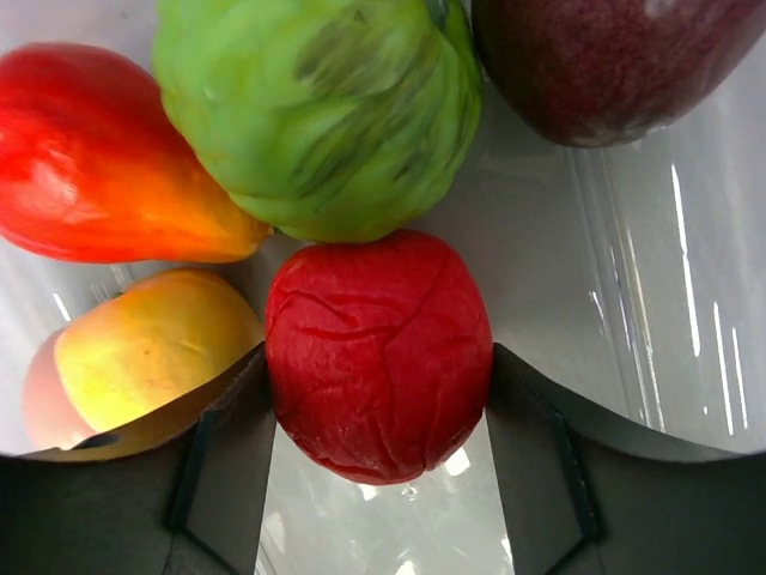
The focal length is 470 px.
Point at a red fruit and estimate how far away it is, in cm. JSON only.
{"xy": [378, 336], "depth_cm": 10.6}
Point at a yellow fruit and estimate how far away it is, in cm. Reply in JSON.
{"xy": [156, 342], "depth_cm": 13.0}
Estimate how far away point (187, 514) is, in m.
0.076
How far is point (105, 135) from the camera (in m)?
0.119
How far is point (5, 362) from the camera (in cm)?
23.1
